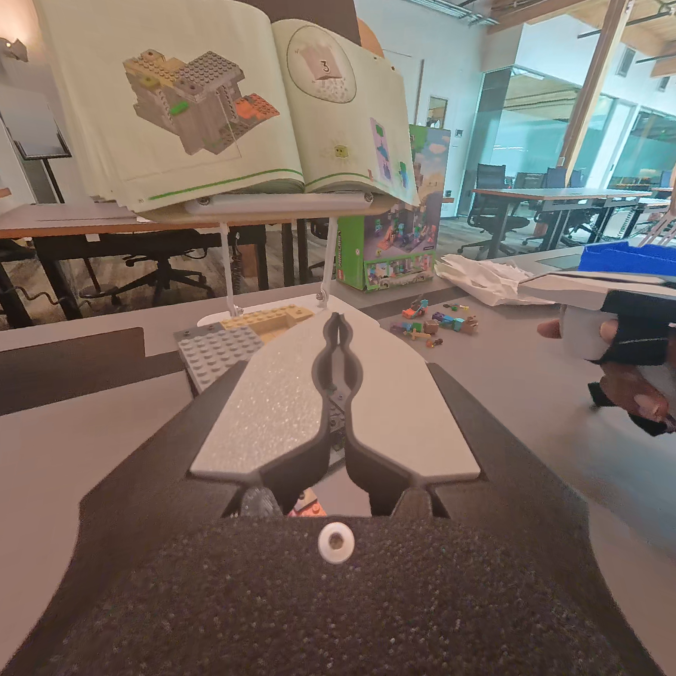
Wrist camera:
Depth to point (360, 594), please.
Somewhere near 4.4 centimeters.
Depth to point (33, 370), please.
Somewhere near 32.7 centimeters.
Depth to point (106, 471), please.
Somewhere near 22.6 centimeters.
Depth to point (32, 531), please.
Somewhere near 18.8 centimeters.
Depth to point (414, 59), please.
Somewhere near 445.8 centimeters.
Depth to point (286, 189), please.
Somewhere near 32.3 centimeters.
